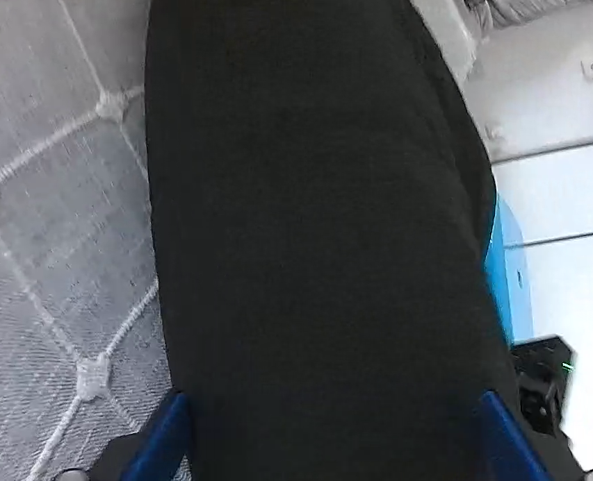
How far from the camera would you say pixel (369, 358) is? No need to be exact. -> 0.11 meters
Tell me the distance between the camera and pixel (566, 32). No need to be exact. -> 1.47 meters
Pixel (274, 41) to pixel (566, 32), how far? No need to be exact. -> 1.99 meters
